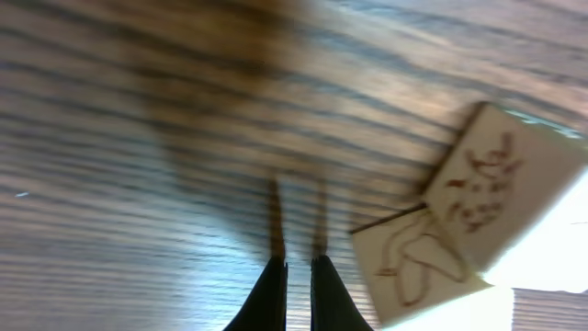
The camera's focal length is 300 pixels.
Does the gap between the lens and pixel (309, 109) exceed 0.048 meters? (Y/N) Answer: Y
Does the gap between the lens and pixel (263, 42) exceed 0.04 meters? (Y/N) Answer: Y
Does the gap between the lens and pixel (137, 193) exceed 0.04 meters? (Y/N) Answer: Y
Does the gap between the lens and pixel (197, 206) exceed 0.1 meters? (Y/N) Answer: N
